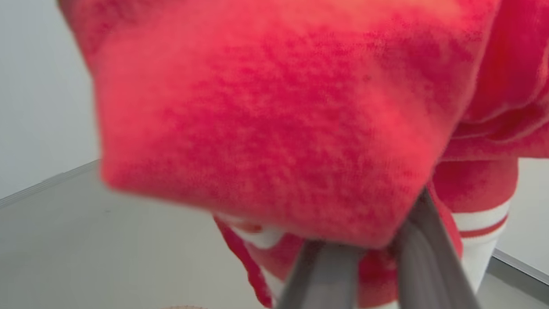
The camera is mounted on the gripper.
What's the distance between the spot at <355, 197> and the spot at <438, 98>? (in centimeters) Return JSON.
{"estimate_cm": 2.4}
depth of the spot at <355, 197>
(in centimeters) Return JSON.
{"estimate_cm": 6.6}
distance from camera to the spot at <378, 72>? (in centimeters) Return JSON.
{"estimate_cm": 6.2}
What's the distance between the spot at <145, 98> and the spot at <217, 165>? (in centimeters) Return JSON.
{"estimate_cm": 1.6}
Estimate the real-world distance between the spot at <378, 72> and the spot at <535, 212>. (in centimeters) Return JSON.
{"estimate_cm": 70.3}
